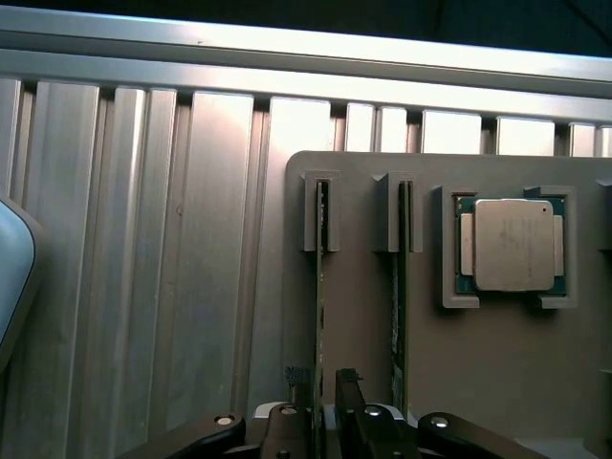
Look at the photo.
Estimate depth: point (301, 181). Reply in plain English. Maybe 18.7 cm.
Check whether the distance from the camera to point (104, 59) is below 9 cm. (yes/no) no
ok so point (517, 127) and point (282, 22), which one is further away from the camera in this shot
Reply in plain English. Looks like point (282, 22).
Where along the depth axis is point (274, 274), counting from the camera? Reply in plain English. Somewhere near 18.9 cm.
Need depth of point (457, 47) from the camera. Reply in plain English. Its depth is about 20.0 cm.
